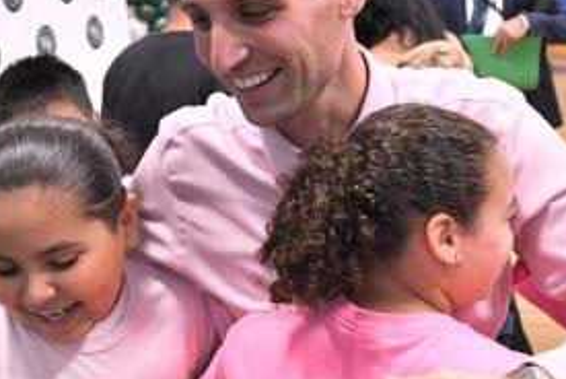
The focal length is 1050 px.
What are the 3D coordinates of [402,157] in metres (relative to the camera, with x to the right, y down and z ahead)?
(0.14, -0.04, 1.20)

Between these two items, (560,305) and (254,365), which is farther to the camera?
(560,305)

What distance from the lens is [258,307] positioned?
151cm

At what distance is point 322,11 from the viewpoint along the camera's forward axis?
1.44 meters

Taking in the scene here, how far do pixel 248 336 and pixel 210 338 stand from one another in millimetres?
253

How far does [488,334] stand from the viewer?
4.78 feet

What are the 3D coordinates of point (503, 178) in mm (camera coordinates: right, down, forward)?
(258, -13, 1236)

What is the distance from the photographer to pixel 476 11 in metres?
4.85

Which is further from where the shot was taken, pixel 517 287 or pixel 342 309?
pixel 517 287

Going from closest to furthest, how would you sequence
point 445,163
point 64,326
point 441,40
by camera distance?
point 445,163, point 64,326, point 441,40

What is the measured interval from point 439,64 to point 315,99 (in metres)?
1.40

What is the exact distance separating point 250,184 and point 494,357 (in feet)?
1.63

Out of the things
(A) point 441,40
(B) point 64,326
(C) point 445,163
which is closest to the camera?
(C) point 445,163

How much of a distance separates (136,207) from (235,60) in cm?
29

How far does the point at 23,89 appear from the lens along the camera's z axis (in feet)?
9.68

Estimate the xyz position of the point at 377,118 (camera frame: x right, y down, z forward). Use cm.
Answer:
(11, -9, 127)

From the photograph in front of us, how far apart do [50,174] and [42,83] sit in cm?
163

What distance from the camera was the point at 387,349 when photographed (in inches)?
46.6

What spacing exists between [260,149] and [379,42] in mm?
1840

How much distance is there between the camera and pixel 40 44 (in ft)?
25.1

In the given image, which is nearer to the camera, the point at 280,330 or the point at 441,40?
the point at 280,330

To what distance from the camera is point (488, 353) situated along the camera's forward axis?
1.18m

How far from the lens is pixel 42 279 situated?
1370 mm
